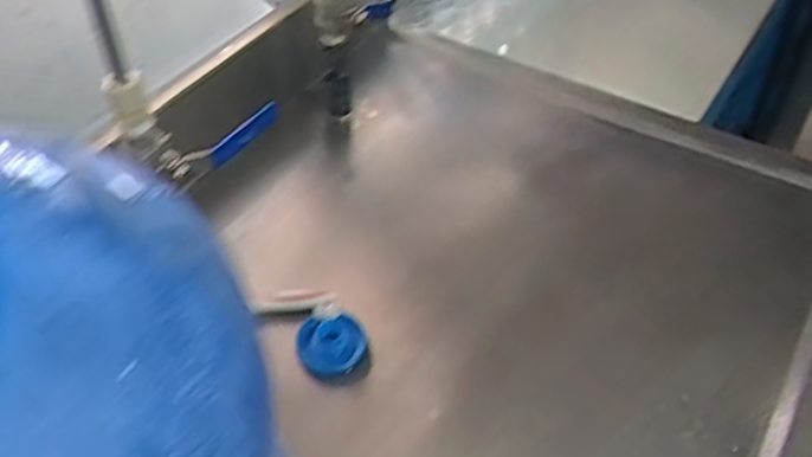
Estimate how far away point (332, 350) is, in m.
0.614
